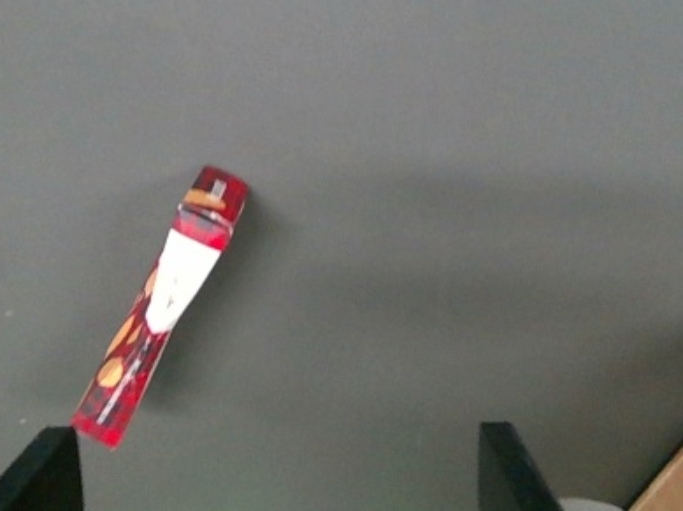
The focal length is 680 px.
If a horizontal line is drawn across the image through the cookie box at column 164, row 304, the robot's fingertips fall below it.
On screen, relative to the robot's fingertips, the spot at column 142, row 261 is higher.
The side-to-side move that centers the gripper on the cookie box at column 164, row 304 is 4 in left.
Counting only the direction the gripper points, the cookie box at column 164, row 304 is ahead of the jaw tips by 12 in.
